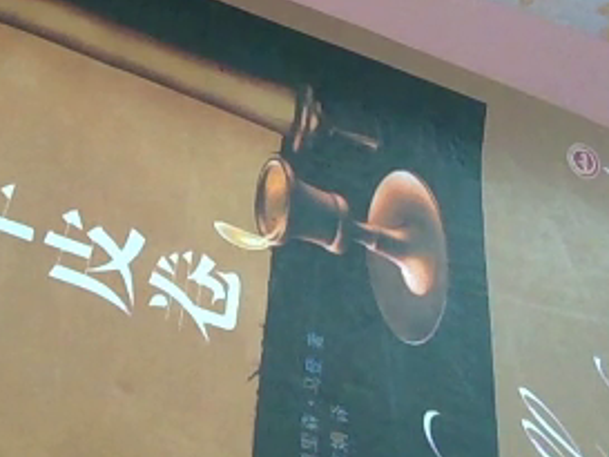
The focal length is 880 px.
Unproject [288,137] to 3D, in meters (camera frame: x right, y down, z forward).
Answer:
(-0.004, -0.020, 0.188)

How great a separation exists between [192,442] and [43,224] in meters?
0.04

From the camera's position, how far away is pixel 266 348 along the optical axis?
0.500 feet

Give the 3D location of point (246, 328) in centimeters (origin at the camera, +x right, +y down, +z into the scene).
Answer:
(-1.0, 1.7, 15.3)

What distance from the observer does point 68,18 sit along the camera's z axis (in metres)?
0.18

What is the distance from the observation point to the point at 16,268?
0.14 metres

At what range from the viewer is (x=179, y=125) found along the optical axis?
176mm

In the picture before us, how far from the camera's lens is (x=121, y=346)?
140 mm

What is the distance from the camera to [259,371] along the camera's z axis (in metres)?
0.15

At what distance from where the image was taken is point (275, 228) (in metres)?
0.17

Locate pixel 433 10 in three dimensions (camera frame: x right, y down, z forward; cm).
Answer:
(3.8, -6.6, 26.8)

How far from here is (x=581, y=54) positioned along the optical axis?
29.3 centimetres

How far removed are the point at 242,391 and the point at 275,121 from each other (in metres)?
0.07

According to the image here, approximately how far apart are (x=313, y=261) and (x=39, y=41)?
0.232ft

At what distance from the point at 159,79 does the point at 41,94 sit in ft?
0.09

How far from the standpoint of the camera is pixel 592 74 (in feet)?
0.95
